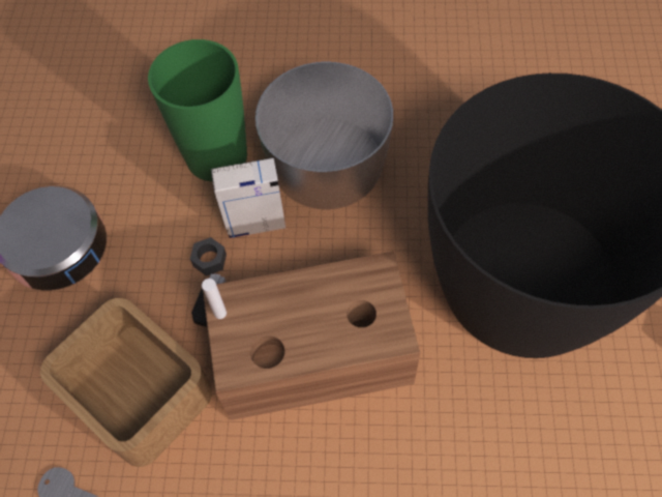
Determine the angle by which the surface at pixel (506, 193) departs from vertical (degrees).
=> 14 deg
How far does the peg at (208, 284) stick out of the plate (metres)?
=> 0.05 meters
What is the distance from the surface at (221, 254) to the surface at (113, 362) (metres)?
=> 0.12 meters
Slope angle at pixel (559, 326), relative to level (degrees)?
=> 85 deg
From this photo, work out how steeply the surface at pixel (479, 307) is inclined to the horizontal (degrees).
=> 83 deg
